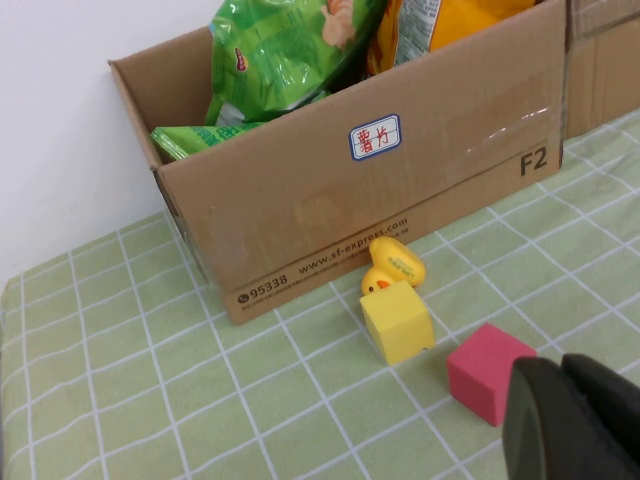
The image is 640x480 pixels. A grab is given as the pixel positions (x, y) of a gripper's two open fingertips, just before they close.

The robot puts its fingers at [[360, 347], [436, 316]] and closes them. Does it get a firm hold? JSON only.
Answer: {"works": true}

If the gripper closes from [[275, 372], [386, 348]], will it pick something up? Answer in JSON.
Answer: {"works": false, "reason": "finger_hits_object"}

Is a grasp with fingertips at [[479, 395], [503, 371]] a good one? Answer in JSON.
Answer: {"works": false, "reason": "too_narrow"}

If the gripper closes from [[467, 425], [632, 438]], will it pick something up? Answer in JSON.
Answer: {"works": false, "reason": "slips"}

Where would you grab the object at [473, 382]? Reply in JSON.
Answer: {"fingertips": [[458, 415], [523, 353]]}

